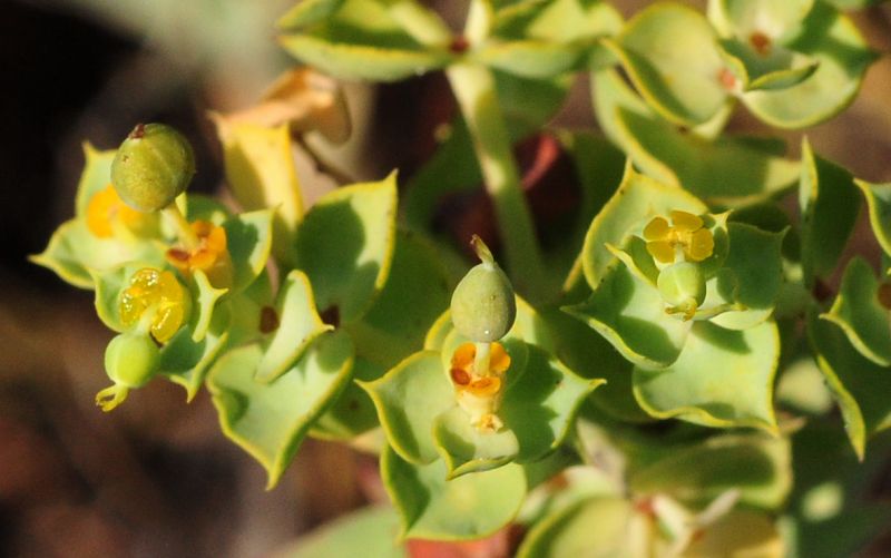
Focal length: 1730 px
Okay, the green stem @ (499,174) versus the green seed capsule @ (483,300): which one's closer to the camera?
the green seed capsule
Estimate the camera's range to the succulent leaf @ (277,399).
101 mm
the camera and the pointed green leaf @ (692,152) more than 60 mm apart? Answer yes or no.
yes
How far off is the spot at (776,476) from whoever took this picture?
115 mm
